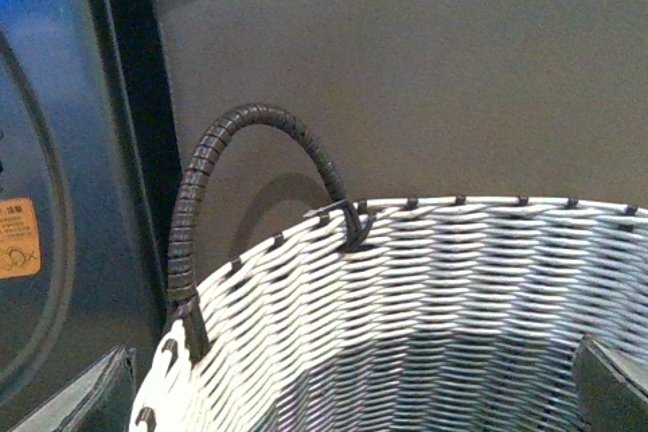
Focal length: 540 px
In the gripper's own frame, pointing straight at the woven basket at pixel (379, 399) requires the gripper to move down.
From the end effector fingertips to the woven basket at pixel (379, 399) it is 355 mm.
